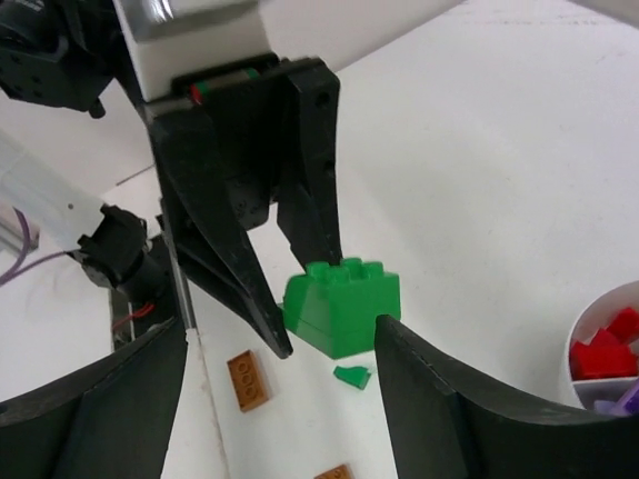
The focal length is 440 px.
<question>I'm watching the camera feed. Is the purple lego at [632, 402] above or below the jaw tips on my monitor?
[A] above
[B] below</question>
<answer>[B] below</answer>
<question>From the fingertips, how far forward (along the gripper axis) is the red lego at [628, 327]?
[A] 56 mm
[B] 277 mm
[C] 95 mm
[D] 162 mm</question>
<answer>[C] 95 mm</answer>
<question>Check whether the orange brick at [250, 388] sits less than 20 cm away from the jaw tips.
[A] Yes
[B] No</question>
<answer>[B] No</answer>
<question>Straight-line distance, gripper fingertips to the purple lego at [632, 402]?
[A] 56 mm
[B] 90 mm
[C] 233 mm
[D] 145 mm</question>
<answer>[C] 233 mm</answer>
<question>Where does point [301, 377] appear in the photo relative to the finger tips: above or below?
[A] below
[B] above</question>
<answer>[A] below</answer>
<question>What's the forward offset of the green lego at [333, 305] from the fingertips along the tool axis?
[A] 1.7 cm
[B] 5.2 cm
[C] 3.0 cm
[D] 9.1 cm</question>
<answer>[A] 1.7 cm</answer>
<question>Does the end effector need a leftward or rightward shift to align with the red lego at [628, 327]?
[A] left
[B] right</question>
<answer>[B] right</answer>
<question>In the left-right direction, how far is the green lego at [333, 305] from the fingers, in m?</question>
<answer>right 0.020 m</answer>
